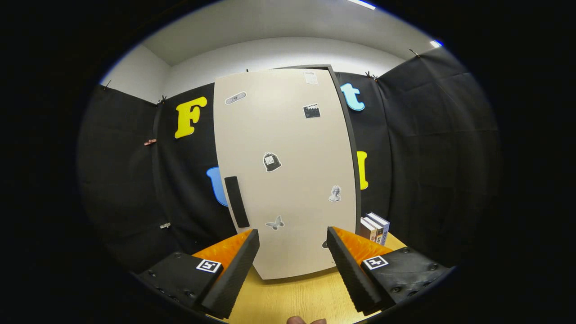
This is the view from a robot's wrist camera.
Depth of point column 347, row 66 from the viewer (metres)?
~0.770 metres
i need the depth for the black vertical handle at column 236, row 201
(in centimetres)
~29.8 centimetres
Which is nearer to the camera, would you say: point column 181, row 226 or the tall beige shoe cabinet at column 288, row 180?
the tall beige shoe cabinet at column 288, row 180
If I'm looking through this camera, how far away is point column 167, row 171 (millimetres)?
~698 millimetres
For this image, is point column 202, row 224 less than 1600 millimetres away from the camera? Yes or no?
yes
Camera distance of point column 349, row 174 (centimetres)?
~34.3 centimetres
